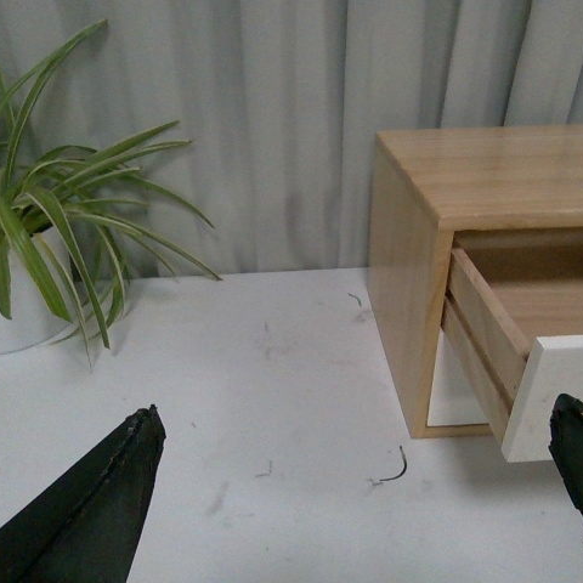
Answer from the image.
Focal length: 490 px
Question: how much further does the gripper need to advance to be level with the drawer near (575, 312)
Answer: Approximately 8.8 inches.

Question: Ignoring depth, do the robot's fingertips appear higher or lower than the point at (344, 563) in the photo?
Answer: Higher.

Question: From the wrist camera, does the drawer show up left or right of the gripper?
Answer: Right.

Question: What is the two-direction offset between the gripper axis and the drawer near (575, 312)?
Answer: Right 7.7 inches, down 4.6 inches.

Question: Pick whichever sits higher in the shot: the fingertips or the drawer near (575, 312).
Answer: The drawer near (575, 312).

